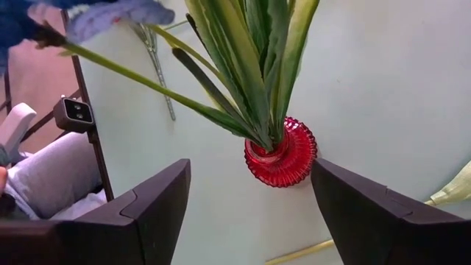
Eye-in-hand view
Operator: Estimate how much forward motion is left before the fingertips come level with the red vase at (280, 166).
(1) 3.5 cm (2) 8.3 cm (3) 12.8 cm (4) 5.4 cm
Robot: 4
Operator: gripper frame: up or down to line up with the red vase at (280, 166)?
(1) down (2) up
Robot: 1
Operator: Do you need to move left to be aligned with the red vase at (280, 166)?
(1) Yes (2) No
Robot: 2
